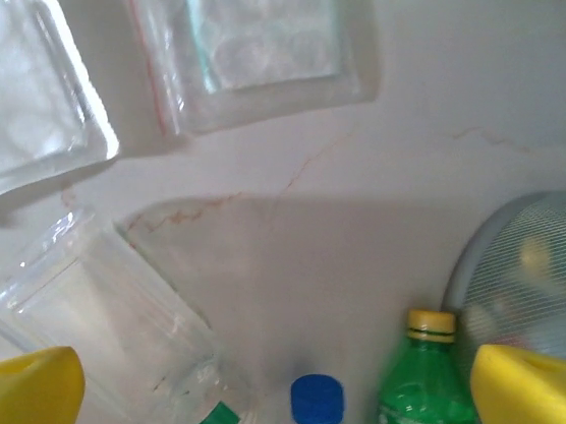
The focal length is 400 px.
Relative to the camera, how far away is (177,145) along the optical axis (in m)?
0.220

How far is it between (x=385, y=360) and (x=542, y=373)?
23.5cm

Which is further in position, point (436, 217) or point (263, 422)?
point (436, 217)

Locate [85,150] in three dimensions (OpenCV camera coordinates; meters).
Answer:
(-0.100, -0.031, 0.199)

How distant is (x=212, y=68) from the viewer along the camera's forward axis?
21.9 centimetres

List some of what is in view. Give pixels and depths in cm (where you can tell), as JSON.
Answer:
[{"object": "blue-capped bottle", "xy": [319, 404], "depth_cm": 22.7}, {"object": "clear bottle", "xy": [212, 401]}]

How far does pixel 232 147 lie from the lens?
0.232 m

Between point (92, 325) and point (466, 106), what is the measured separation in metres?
0.289

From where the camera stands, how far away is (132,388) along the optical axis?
0.654ft

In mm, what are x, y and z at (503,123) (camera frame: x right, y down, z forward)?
(171, -69, 316)

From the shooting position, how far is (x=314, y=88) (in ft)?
0.815

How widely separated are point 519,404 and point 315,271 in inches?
7.36

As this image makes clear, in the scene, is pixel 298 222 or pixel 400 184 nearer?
pixel 298 222

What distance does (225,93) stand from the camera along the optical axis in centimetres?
22.5

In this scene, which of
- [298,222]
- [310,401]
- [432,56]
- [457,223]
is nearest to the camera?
[310,401]

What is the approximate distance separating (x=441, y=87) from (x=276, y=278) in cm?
17.8

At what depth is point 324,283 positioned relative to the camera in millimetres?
267

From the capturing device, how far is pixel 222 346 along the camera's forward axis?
242 mm
